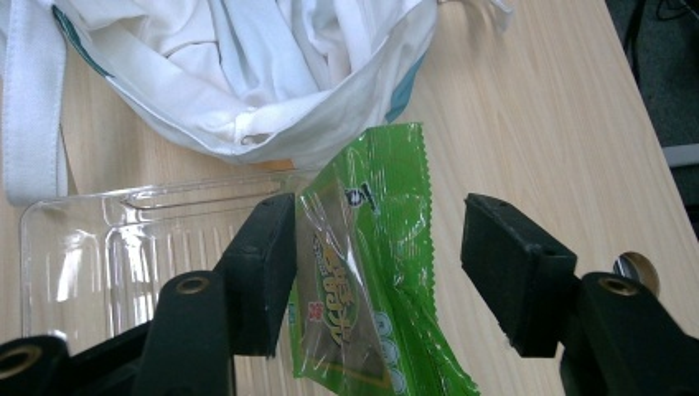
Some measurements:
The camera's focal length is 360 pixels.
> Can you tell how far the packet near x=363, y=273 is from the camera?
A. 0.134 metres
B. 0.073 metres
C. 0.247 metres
A.
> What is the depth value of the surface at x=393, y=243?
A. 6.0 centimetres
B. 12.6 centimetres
B.
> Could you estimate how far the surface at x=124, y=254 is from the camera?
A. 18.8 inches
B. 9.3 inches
B.
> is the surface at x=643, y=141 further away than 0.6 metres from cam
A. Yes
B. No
B.
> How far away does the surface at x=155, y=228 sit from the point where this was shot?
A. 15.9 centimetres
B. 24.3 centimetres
B.
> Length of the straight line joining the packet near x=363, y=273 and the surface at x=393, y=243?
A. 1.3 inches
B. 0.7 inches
B.
